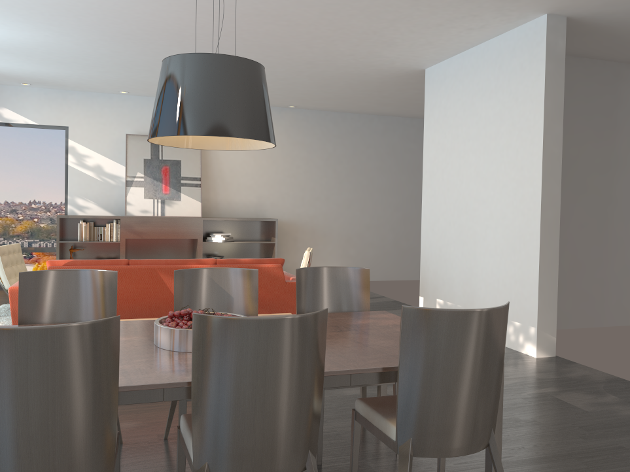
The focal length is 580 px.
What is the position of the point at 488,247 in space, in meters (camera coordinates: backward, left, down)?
(-6.04, -1.81, 0.12)

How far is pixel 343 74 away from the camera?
771cm

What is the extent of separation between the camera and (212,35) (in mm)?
6130

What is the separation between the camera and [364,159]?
10.9m

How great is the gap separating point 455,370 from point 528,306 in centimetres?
363

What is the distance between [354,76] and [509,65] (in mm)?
2587

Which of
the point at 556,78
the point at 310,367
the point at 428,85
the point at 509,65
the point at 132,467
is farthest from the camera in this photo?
the point at 428,85

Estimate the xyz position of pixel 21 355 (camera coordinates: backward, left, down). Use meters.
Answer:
(-1.66, 0.83, 0.34)

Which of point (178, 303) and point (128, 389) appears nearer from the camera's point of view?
point (128, 389)

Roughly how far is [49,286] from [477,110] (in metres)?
4.74

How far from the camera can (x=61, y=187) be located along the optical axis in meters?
9.37

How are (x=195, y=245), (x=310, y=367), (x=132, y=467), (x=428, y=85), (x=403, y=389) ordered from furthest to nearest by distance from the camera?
(x=195, y=245) → (x=428, y=85) → (x=132, y=467) → (x=403, y=389) → (x=310, y=367)

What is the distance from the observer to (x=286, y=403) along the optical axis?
6.40ft

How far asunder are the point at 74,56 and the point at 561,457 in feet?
22.3

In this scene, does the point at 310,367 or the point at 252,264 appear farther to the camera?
the point at 252,264

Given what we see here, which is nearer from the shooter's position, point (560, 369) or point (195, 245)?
point (560, 369)

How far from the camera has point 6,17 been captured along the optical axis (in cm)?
570

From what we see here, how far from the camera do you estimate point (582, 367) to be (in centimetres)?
502

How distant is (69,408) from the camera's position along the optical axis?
174 centimetres

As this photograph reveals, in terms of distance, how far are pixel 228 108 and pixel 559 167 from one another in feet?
13.0

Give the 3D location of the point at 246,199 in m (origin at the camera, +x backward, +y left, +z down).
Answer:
(-10.23, 1.21, -0.65)

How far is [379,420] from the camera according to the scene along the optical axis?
2.39m

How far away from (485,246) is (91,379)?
499 centimetres
